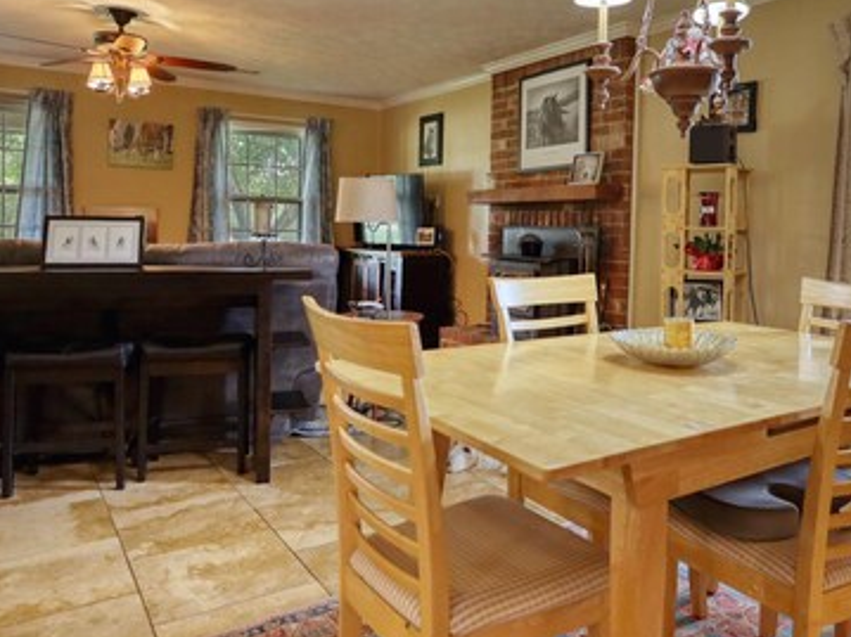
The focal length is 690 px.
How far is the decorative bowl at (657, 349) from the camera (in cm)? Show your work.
Edges: (610, 338), (733, 346)
Physical size ~ 31.4 cm
Size in pixels = sqrt((733 - 610)**2 + (346 - 338)**2) = 123 px
Distance = focal length * physical size / size in pixels = 690 * 31.4 / 123 = 176.1 cm
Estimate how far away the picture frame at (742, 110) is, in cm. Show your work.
Edges: (745, 81), (742, 133)
Physical size ~ 27.0 cm
Size in pixels = sqrt((745 - 742)**2 + (133 - 81)**2) = 52 px
Distance = focal length * physical size / size in pixels = 690 * 27.0 / 52 = 358.3 cm
